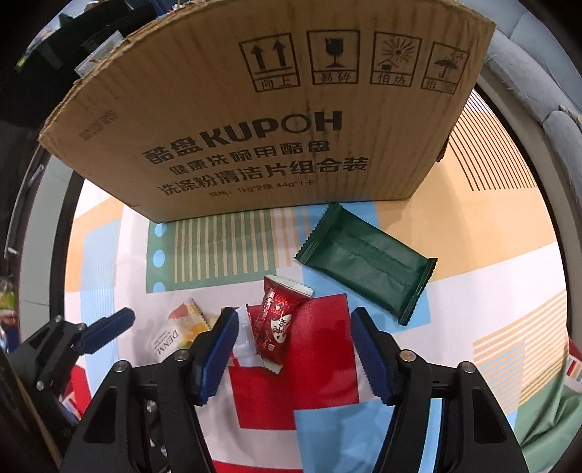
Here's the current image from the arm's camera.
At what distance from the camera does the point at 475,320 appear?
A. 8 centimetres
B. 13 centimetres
B
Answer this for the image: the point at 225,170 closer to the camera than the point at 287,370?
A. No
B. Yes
B
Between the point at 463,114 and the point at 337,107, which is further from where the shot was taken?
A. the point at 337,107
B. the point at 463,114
B
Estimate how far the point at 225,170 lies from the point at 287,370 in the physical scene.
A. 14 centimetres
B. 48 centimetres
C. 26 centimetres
A
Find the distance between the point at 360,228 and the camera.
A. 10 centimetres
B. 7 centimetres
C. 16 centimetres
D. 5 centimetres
C
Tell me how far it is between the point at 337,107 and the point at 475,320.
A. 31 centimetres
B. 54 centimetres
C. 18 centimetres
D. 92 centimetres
C
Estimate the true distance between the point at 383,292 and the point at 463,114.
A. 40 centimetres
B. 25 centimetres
B
